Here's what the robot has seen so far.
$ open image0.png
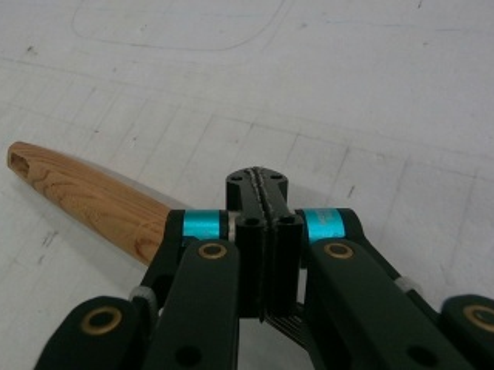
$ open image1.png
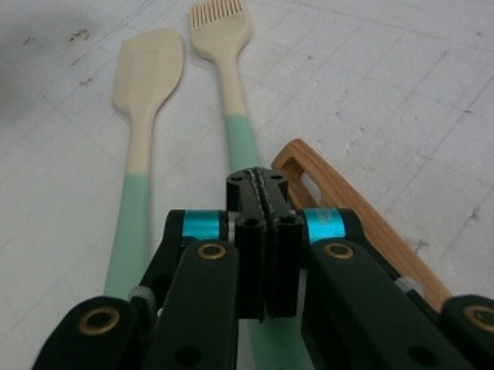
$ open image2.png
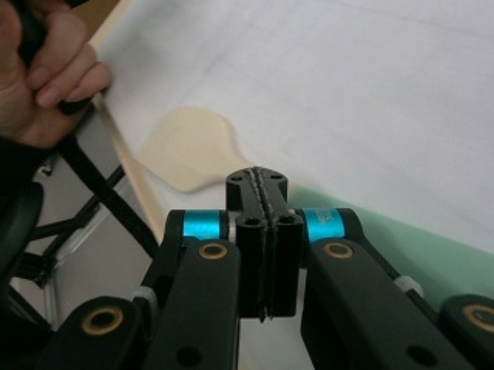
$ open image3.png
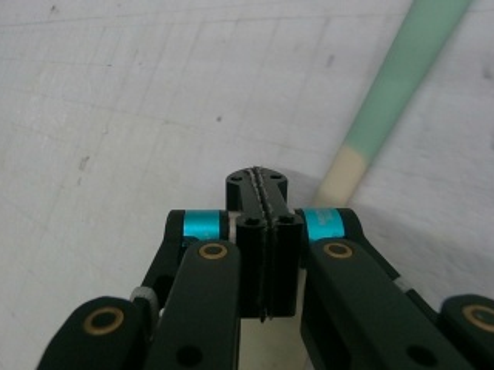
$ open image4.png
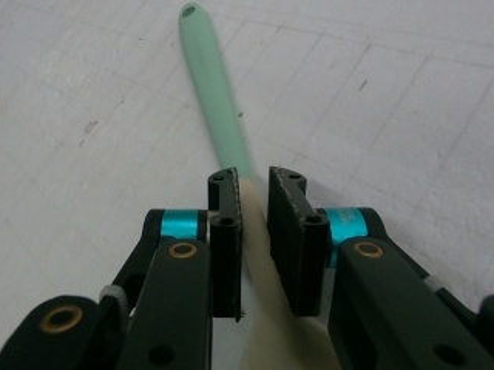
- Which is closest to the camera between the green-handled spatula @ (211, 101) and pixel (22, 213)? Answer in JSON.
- {"value": "green-handled spatula @ (211, 101)"}
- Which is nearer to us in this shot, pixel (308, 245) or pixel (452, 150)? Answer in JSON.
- {"value": "pixel (308, 245)"}
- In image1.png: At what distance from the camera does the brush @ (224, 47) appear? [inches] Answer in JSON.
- {"value_in": 6.4}
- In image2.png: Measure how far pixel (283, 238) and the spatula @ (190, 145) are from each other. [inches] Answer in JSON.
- {"value_in": 4.2}
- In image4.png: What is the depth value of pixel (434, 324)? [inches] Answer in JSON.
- {"value_in": 2.0}
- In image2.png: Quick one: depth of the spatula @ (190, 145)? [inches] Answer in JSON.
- {"value_in": 6.6}
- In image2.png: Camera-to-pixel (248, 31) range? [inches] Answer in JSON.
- {"value_in": 7.2}
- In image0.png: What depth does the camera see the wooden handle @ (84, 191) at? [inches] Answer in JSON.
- {"value_in": 5.2}
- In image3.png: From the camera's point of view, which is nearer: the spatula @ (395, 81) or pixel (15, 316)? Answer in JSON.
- {"value": "spatula @ (395, 81)"}
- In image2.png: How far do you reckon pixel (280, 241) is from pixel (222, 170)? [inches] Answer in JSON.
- {"value_in": 3.1}
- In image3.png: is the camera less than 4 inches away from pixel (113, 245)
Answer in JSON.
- {"value": false}
